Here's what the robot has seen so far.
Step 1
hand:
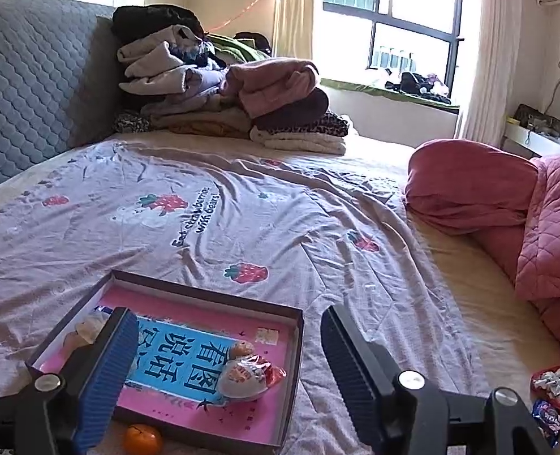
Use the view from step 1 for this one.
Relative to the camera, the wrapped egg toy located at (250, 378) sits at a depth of 13.4 in.
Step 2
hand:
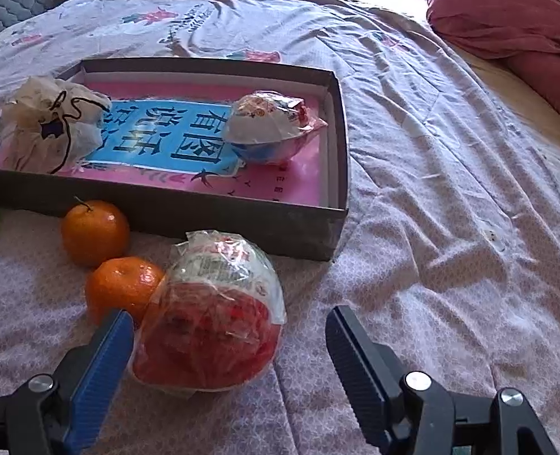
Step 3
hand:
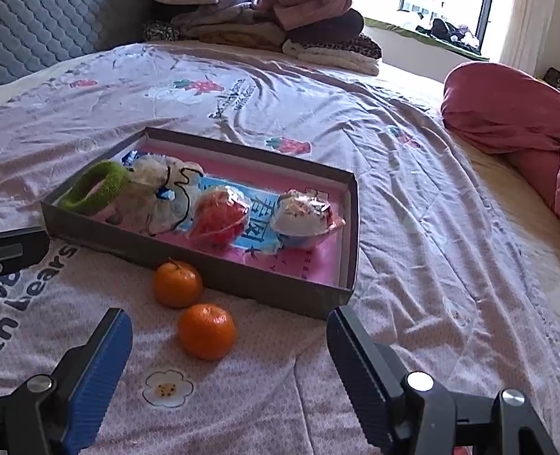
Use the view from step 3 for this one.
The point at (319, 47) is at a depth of 47.1 in.
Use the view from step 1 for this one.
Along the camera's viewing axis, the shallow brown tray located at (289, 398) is 14.1 in out.
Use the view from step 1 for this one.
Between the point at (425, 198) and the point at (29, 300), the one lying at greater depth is the point at (425, 198).
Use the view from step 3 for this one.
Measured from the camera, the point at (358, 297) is 12.1 in away.
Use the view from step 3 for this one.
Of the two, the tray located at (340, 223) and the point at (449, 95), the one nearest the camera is the tray located at (340, 223).
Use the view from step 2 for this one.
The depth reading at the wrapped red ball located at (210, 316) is 4.5 in.
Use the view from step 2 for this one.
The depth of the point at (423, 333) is 6.6 in.
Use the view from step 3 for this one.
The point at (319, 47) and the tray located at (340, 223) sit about 43.2 in from each other.
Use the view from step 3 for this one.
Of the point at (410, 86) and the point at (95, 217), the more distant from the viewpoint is the point at (410, 86).
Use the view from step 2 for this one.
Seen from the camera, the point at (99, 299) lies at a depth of 5.5 in.
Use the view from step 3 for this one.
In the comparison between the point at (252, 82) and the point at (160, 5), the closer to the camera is the point at (252, 82).
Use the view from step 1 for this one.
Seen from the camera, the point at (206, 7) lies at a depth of 95.9 in.
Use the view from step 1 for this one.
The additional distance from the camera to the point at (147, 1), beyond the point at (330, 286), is 49.4 in.
